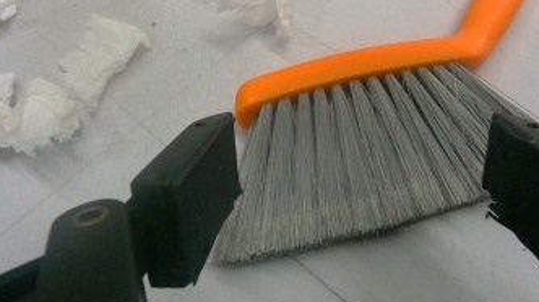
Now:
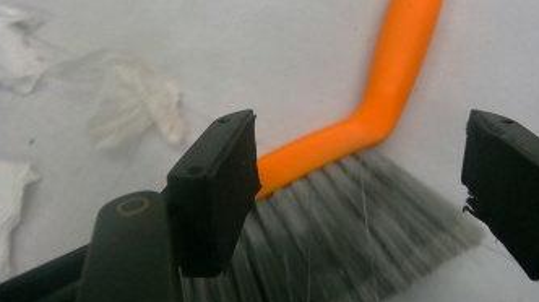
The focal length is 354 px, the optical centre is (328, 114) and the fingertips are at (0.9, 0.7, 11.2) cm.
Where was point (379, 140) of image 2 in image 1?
[474, 59]
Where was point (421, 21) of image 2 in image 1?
out of view
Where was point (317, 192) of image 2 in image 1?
[409, 88]
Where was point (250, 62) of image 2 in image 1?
[355, 7]
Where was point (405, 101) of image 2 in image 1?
[494, 45]
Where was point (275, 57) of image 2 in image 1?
[376, 7]
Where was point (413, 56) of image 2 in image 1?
[503, 14]
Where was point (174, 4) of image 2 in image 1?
out of view
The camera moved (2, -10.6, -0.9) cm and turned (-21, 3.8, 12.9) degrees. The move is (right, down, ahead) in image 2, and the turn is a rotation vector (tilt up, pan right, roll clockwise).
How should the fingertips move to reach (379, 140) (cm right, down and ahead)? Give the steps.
Same point in image 1: (474, 59)
Lens distortion: small
With the camera's turn undone = (474, 59) rotated by (21, -3.8, -12.9) degrees = (434, -119)
Disparity in y = -119 - 140 = -259 px
Pixels from centre = -119 - 114 = -233 px
Depth = (focal length * move down - pixels from centre * move ahead) / disparity = (354 * (-10.6) - (-233) * (-0.9)) / (-259) = (-3752.4 - 209.7) / (-259) = -3962.1 / (-259) = 15.3 cm
Right of the camera = (x - centre x) * depth / focal length = (379 - 328) * 15.3 / 354 = 2.2 cm
Down from the camera = (y - centre y) * depth / focal length = (140 - 114) * 15.3 / 354 = 1.1 cm
Offset = (right, down, depth) - fingertips = (2.2, 1.1, 15.3) - (0.9, 0.7, 11.2) = (1.3, 0.4, 4.1) cm
Between the fingers? no
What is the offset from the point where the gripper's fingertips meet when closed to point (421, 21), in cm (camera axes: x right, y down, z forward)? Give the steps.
Same point in image 1: out of view, so can't triangulate
Depth ~ 16.7 cm
Right of the camera = (x - centre x) * depth / focal length = (421 - 328) * 16.7 / 354 = 4.4 cm
Down from the camera = (y - centre y) * depth / focal length = (21 - 114) * 16.7 / 354 = -4.4 cm
Offset = (right, down, depth) - fingertips = (4.4, -4.4, 16.7) - (0.9, 0.7, 11.2) = (3.5, -5.1, 5.5) cm
Between the fingers? no
